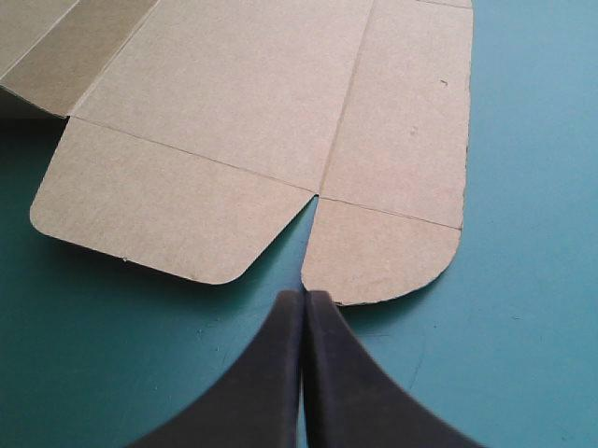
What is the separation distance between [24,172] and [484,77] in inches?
14.30

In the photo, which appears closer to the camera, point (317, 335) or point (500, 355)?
point (317, 335)

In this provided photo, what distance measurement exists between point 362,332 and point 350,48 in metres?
0.259

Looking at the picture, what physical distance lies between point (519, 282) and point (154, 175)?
24.3cm

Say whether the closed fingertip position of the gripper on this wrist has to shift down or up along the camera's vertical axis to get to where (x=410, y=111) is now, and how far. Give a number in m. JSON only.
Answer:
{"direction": "up", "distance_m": 0.103}

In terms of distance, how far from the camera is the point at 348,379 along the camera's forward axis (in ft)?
0.257

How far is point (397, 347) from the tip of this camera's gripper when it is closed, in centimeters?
15.4

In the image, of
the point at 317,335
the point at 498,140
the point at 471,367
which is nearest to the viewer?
the point at 317,335

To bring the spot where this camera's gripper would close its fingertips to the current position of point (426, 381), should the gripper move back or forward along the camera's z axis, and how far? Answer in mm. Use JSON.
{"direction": "forward", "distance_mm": 126}

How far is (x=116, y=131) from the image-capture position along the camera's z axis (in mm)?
338

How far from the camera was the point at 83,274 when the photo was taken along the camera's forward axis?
282 millimetres

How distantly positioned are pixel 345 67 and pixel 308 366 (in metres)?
0.339

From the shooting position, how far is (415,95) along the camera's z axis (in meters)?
0.373

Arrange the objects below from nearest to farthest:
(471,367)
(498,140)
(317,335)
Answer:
(317,335)
(471,367)
(498,140)

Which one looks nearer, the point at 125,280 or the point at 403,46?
the point at 125,280

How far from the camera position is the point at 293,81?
380 millimetres

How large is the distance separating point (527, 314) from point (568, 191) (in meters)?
0.103

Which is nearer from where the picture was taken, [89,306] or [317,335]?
[317,335]

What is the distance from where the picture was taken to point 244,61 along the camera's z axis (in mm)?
394

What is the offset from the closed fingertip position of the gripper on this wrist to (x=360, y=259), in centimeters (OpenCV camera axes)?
(3.7, 0.3, 16.1)

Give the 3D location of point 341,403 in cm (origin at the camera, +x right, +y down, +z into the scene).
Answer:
(0.7, 3.1, 7.1)

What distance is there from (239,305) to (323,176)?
0.105 metres

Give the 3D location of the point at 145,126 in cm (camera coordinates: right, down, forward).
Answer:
(-11.3, -5.6, 34.3)

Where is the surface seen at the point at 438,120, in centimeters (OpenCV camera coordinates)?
(10.8, -6.3, 35.6)

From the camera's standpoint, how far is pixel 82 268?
0.936ft

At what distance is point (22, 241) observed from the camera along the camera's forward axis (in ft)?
0.968

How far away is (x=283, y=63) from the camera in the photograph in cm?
39.6
